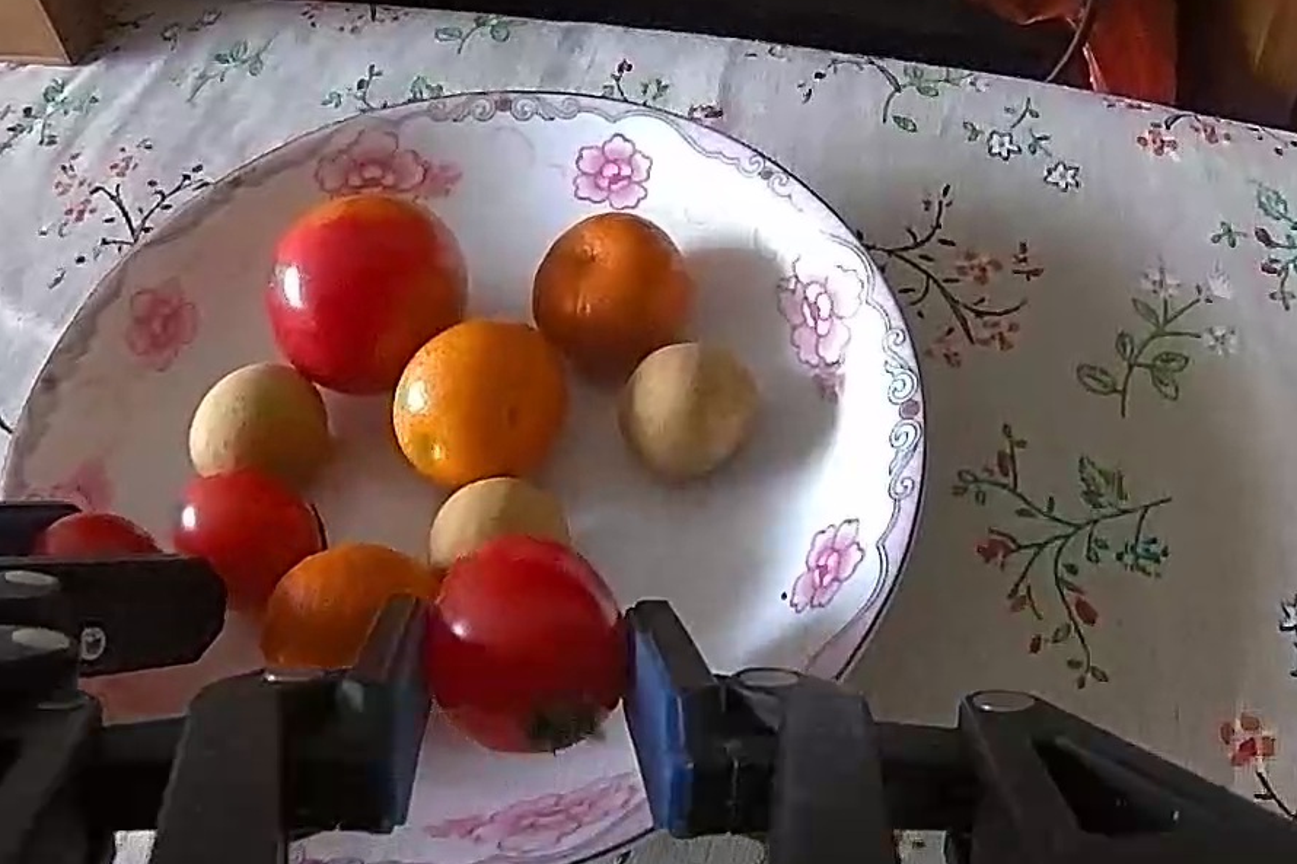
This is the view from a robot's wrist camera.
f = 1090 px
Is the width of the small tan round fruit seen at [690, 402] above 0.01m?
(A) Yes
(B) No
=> A
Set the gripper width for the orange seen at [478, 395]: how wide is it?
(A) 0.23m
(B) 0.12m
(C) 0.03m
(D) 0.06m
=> C
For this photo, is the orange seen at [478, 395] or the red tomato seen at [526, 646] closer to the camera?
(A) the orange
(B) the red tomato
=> B
